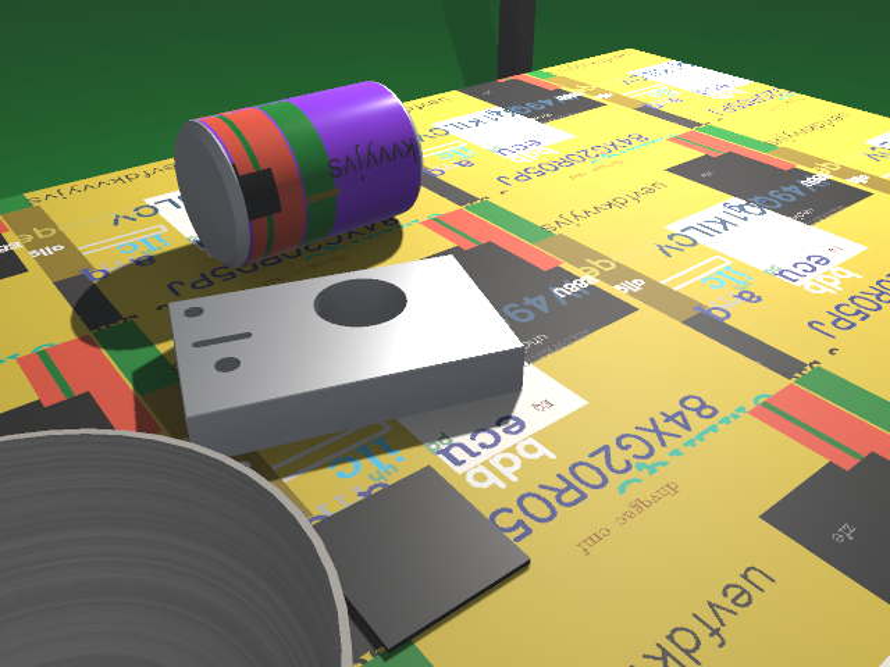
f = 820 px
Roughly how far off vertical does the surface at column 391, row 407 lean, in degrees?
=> Approximately 0 deg
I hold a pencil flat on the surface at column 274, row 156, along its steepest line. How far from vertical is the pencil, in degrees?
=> Approximately 40 deg
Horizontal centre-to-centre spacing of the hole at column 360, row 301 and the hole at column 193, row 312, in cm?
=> Approximately 6.9 cm
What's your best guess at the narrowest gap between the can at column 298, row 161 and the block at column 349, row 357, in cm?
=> Approximately 3.6 cm
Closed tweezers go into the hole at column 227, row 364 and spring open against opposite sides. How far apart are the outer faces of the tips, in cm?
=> Approximately 1.0 cm
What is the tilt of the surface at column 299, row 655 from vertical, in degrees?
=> Approximately 25 deg
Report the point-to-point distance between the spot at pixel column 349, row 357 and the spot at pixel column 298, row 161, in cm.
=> Approximately 12.1 cm
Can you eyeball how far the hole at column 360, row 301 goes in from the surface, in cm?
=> Approximately 1.7 cm
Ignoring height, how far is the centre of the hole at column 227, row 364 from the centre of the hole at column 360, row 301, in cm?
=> Approximately 6.5 cm
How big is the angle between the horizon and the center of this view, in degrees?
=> Approximately 34 deg
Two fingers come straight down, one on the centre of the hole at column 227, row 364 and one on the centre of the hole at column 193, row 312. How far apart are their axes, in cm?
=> Approximately 4.4 cm
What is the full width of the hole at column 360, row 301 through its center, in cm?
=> Approximately 4.0 cm
